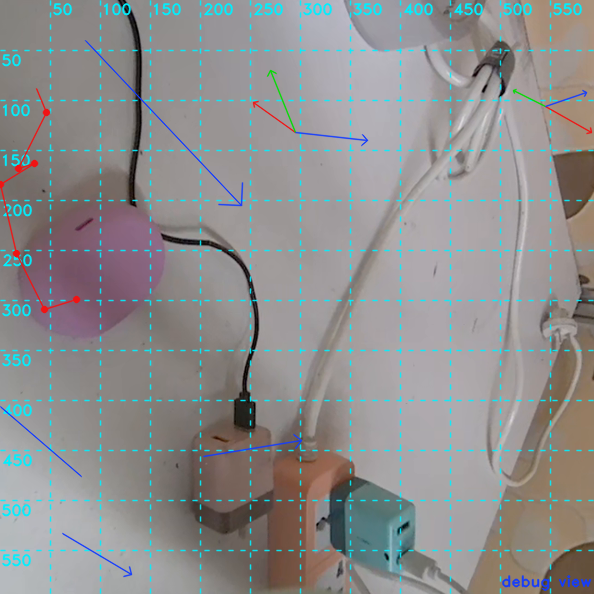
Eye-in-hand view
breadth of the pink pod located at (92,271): 0.059 m
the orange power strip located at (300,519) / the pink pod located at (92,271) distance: 0.201 m
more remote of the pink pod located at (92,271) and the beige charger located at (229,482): The beige charger
